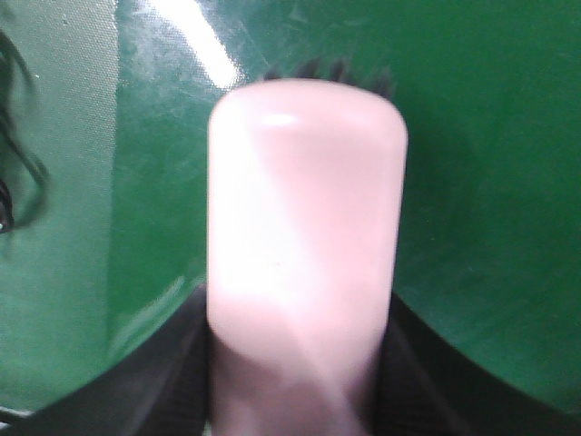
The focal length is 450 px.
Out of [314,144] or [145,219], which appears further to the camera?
[145,219]

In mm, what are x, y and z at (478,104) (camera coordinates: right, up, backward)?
(82, 44, -198)

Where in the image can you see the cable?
(4, 207)

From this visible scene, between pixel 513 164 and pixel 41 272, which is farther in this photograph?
pixel 41 272

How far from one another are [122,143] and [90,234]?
0.054 metres

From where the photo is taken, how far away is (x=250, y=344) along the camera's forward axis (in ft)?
0.328

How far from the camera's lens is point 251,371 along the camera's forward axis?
102mm

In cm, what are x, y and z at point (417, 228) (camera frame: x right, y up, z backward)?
(6.2, -1.2, -21.9)

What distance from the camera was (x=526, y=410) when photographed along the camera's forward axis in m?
0.067

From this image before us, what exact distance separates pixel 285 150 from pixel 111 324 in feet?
0.687

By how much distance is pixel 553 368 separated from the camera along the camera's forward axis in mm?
234

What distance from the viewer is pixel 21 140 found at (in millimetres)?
225

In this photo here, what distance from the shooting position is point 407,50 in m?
0.194

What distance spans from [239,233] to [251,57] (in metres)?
0.129

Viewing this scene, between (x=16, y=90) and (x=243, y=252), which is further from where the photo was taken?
(x=16, y=90)

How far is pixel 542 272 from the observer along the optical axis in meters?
0.219

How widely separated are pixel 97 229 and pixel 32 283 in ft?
0.178

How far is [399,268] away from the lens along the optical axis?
0.742 feet
